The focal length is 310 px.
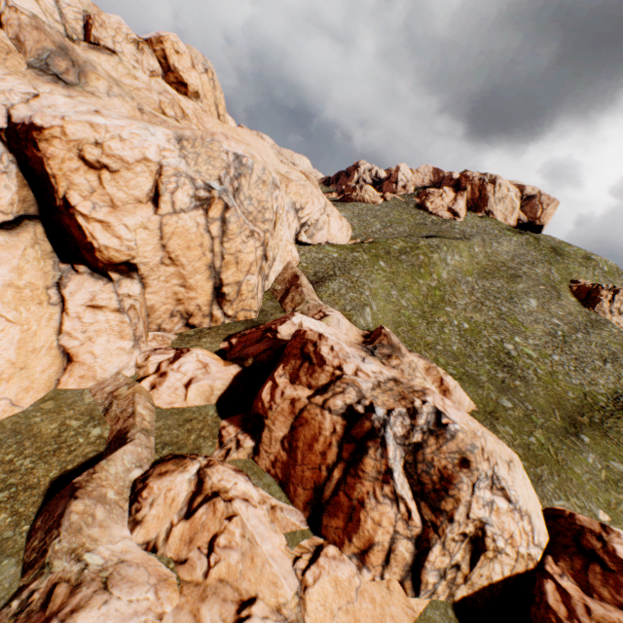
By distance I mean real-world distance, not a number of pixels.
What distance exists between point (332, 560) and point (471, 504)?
6.95 metres

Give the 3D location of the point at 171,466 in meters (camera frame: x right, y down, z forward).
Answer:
(-6.89, 7.66, 15.38)

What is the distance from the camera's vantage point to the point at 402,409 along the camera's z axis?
1705cm

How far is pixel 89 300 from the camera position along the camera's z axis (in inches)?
784

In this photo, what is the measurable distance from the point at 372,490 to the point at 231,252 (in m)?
19.9

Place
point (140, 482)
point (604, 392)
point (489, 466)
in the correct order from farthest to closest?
point (604, 392) → point (489, 466) → point (140, 482)

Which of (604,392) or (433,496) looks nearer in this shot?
(433,496)

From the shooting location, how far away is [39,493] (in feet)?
43.6

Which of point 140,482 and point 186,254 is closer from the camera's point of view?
point 140,482

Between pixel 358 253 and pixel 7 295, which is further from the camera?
pixel 358 253

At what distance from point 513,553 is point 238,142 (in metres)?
34.0

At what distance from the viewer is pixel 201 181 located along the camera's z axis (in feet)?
75.4

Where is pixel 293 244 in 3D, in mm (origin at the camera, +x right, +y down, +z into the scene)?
(-2361, -8743, 40844)

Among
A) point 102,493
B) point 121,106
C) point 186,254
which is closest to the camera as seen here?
point 102,493

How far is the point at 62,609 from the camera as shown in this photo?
9828mm

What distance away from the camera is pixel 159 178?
21.0 meters

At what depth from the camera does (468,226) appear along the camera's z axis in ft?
250

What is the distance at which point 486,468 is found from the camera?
50.6 feet

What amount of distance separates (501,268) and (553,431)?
138 ft

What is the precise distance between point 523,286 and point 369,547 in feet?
190

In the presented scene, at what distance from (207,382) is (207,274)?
8977 mm

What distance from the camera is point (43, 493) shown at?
43.8ft

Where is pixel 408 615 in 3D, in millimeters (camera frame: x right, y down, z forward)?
(4144, 13016, 13328)
